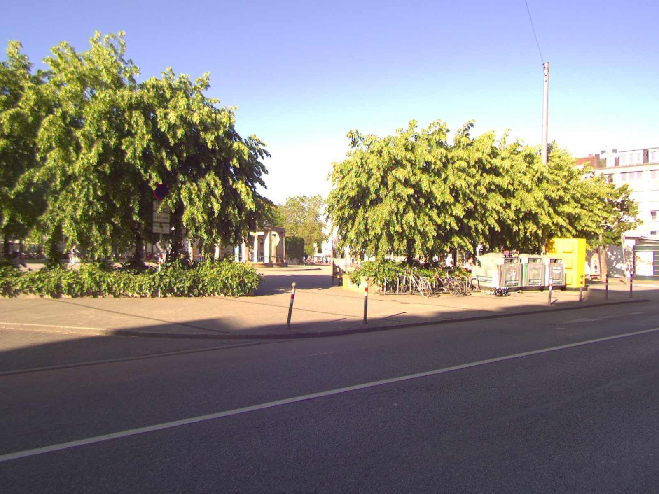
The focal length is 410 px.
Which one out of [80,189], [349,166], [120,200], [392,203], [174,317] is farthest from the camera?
[349,166]

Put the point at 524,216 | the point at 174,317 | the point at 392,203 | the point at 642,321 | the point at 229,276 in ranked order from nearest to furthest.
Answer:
1. the point at 174,317
2. the point at 642,321
3. the point at 229,276
4. the point at 392,203
5. the point at 524,216

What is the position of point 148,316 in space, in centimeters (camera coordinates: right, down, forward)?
(-417, 154, 912)

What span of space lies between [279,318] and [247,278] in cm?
496

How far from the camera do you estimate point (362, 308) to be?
1143 cm

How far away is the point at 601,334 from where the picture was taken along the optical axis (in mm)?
8288

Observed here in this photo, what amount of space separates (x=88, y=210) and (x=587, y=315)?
1464 centimetres

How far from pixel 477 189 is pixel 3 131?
17.1 metres

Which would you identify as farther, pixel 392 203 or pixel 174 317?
pixel 392 203

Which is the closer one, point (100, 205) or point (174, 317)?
point (174, 317)

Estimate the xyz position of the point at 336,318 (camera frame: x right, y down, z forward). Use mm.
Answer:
(159, 1667, 9850)

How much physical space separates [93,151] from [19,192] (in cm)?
403

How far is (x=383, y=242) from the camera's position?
1630 centimetres

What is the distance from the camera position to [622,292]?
18.3 metres

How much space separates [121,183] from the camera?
12.0 meters

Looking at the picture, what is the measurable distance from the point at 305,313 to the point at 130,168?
7.10m

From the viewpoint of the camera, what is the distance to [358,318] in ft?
32.3

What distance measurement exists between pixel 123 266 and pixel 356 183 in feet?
29.6

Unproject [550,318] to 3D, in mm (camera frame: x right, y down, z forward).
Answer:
(5687, 1766, 10766)

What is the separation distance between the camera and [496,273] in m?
17.3

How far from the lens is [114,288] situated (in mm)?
12773

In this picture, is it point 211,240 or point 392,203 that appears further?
point 392,203

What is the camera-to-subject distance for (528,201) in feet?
60.1
